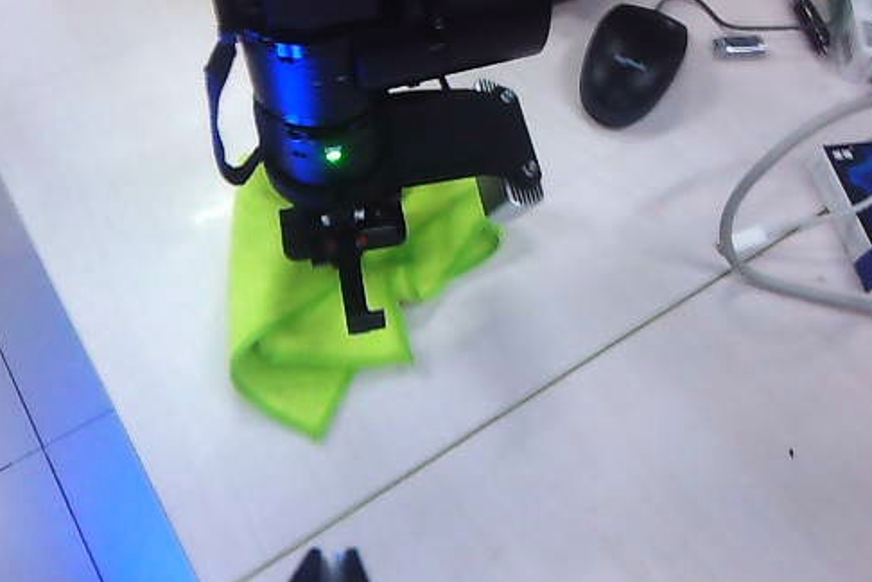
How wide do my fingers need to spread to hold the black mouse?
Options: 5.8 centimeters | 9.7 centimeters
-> 5.8 centimeters
